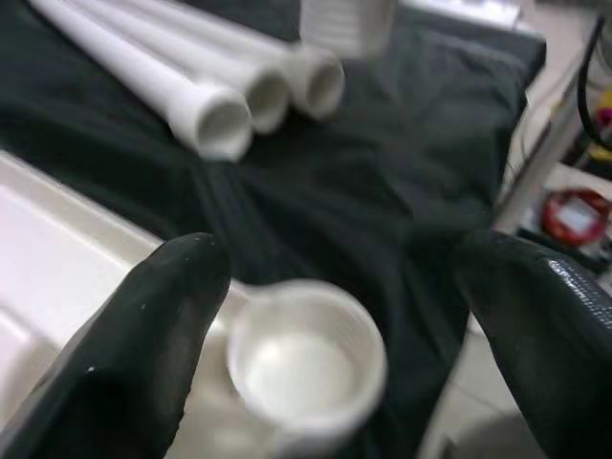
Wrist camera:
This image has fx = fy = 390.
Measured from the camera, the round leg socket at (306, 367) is 163 millimetres away.
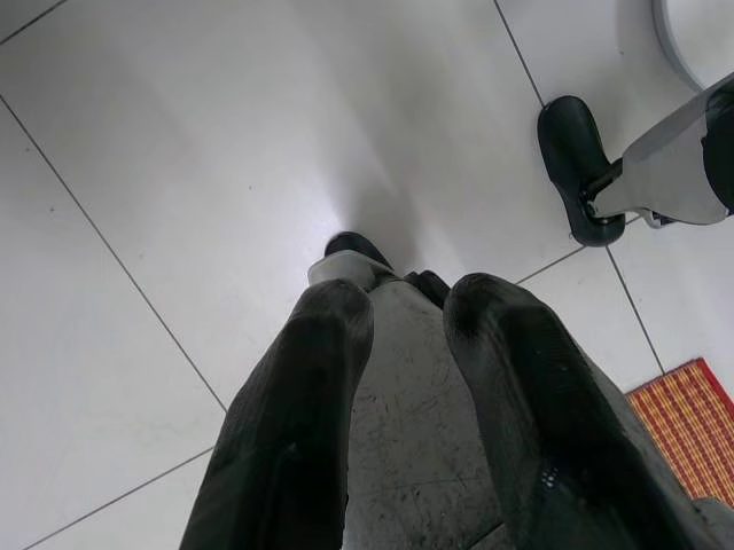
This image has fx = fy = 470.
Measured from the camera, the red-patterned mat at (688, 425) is 694 millimetres away.
